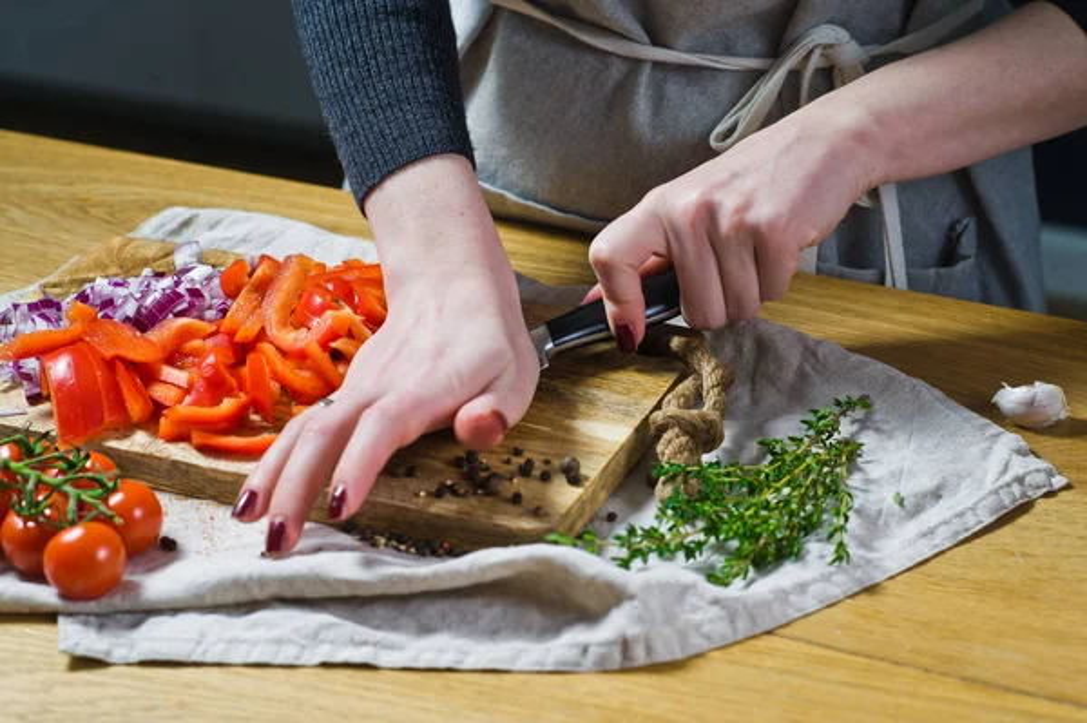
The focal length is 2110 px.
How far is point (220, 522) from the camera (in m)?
0.968
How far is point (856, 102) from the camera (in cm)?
107.5
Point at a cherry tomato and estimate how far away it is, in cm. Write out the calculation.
Position in the image: (86, 560)
Endpoints: (46, 578), (124, 544)
Size in pixels = √((124 - 46)² + (578 - 544)²) = 85 px
Real size ≈ 3.6 cm
Distance = focal length × real size / size in pixels = 2110 × 3.6 / 85 = 89.4 cm
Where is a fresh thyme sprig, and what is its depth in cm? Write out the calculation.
Position in the image: (749, 504)
Endpoints: (553, 540), (857, 457)
Size in pixels = √((857 - 553)² + (540 - 457)²) = 315 px
Real size ≈ 14.2 cm
Distance = focal length × real size / size in pixels = 2110 × 14.2 / 315 = 95.1 cm
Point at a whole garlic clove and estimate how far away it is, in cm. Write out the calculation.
Position in the image: (1033, 404)
Endpoints: (993, 401), (1067, 406)
Size in pixels = √((1067 - 993)² + (406 - 401)²) = 74 px
Real size ≈ 3.7 cm
Distance = focal length × real size / size in pixels = 2110 × 3.7 / 74 = 105.5 cm
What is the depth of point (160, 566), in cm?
92.8
